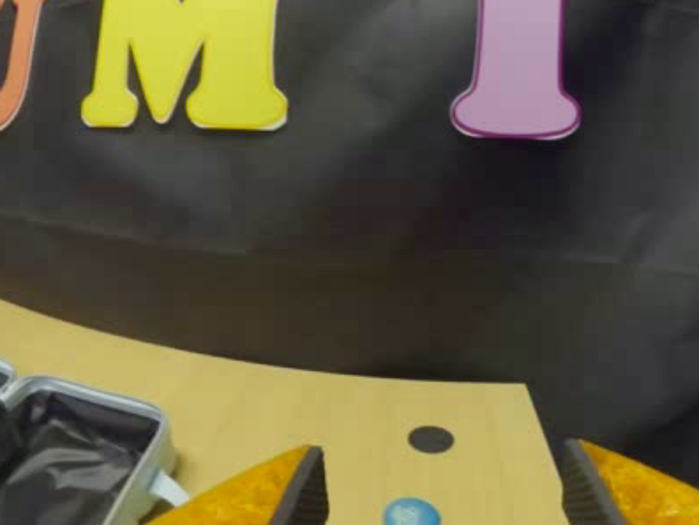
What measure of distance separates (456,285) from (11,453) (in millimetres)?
631

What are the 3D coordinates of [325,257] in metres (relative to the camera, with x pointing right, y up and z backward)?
(-0.033, 0.009, -0.804)

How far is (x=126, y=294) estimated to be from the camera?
875 millimetres

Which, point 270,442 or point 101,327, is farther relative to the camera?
point 101,327

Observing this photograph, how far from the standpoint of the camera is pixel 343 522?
537mm

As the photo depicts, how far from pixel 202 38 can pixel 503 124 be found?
0.434 m

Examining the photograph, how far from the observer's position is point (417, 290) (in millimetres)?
798

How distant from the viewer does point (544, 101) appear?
685 mm

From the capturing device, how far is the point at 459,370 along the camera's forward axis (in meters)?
0.828

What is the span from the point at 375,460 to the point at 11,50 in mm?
894

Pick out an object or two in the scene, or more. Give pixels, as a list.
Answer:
- suitcase (41, 458)

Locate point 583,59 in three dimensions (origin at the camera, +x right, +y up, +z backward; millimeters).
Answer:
(295, 300, -664)

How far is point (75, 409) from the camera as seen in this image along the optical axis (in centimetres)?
60.9

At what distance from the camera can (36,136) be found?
2.696ft

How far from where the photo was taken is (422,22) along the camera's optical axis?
680mm

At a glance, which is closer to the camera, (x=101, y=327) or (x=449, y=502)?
(x=449, y=502)

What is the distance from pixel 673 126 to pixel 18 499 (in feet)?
3.091
